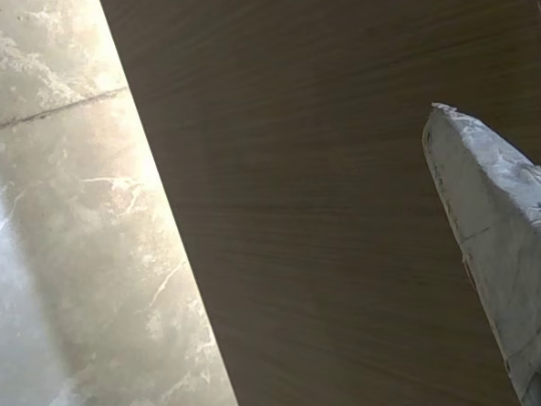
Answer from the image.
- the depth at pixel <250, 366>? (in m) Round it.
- about 0.39 m
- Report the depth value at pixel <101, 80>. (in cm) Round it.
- about 58 cm
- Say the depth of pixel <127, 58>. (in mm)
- about 371 mm
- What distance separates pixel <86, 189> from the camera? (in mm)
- about 569 mm
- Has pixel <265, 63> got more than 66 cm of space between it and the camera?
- no
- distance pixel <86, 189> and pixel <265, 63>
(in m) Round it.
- about 0.35 m
